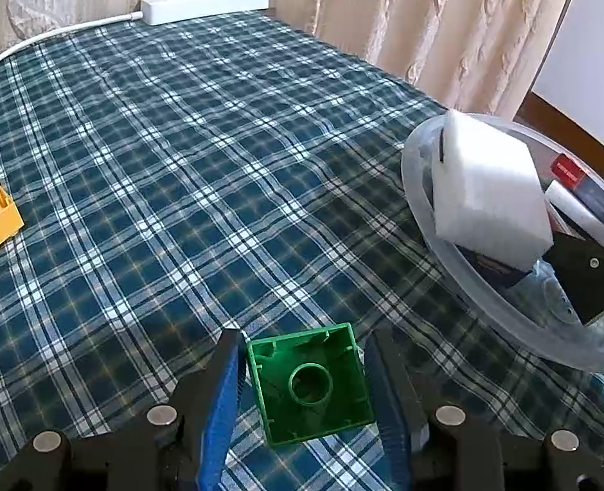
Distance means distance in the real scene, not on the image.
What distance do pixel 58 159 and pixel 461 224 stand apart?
255 mm

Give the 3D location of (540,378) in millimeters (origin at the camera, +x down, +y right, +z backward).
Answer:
(73, 130, -177)

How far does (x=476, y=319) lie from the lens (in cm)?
20.0

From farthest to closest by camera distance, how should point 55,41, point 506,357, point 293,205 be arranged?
point 55,41 → point 293,205 → point 506,357

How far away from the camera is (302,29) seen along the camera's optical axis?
18.62 inches

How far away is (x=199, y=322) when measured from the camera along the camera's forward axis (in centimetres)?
17.5

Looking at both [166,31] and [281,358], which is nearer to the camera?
[281,358]

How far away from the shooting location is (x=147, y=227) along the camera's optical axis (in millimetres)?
204

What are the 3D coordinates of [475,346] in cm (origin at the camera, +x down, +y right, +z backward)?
(5.3, 9.1, -18.7)

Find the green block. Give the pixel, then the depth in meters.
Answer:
(309, 384), 0.112 meters

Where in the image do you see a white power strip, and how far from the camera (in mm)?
(206, 2), 414 mm

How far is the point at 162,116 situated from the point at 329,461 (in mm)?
254

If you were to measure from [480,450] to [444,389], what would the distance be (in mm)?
113

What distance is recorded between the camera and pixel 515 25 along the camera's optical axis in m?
0.95

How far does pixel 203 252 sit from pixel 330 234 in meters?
0.07

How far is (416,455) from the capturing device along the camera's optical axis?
0.224ft

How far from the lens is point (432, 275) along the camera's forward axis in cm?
21.3

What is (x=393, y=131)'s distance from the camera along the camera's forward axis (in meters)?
0.30

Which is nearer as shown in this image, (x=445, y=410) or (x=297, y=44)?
(x=445, y=410)
